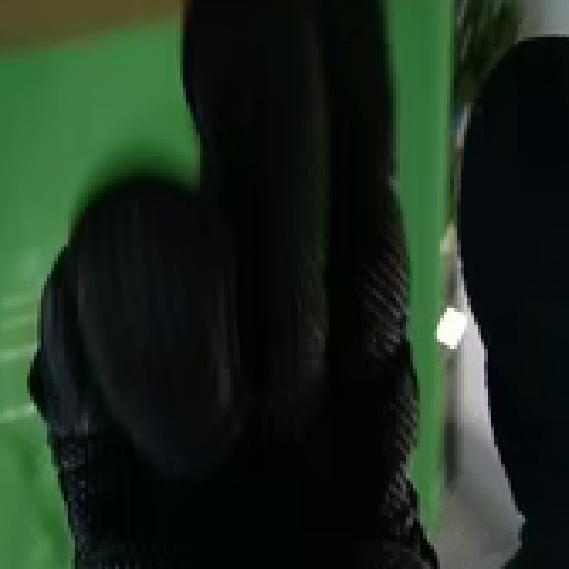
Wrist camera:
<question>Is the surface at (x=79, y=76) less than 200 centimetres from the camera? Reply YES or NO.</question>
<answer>YES</answer>
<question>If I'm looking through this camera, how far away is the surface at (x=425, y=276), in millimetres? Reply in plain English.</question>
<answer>From the lens, the surface at (x=425, y=276) is about 1255 millimetres away.</answer>
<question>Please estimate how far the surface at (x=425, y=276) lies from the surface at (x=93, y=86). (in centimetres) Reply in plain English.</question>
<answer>The distance of the surface at (x=425, y=276) from the surface at (x=93, y=86) is about 109.3 centimetres.</answer>
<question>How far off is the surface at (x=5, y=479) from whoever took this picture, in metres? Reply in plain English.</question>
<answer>The surface at (x=5, y=479) has a depth from the camera of 1.164 metres.</answer>
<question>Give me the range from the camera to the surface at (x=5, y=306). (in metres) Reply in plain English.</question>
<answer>The z-distance from the camera to the surface at (x=5, y=306) is 1.135 metres.</answer>
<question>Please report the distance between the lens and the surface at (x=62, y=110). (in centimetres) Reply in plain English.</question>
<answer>Relative to the camera, the surface at (x=62, y=110) sits at a depth of 113.3 centimetres.</answer>
